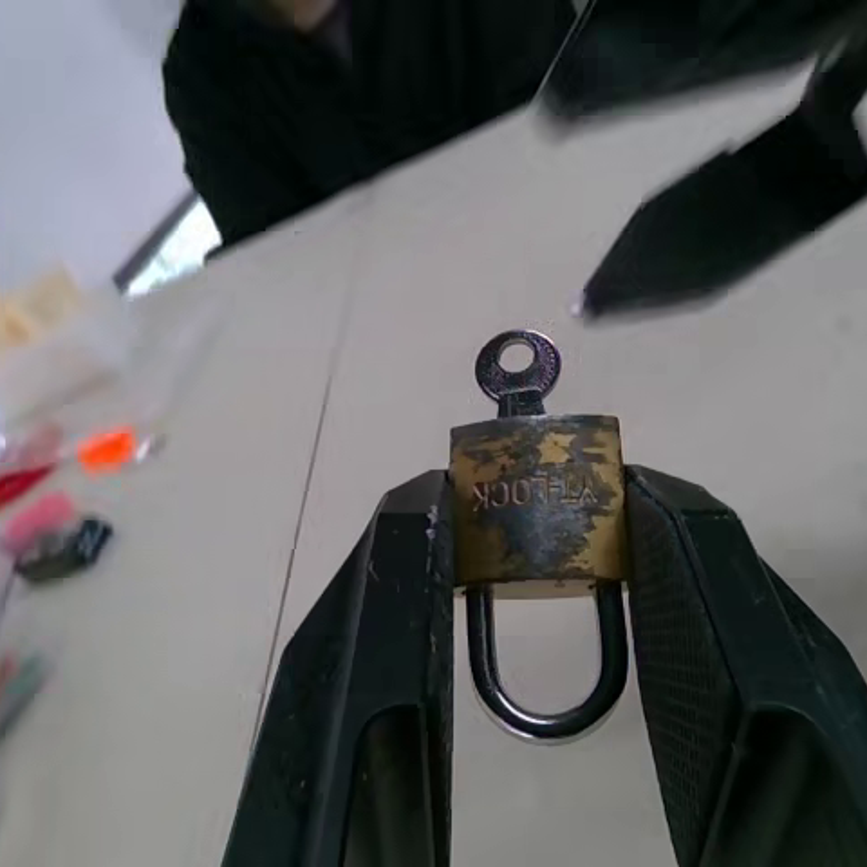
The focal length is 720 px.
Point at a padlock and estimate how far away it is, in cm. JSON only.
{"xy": [537, 479], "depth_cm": 9.4}
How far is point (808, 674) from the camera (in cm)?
5.9
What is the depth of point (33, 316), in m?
0.510
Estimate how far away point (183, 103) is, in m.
0.782
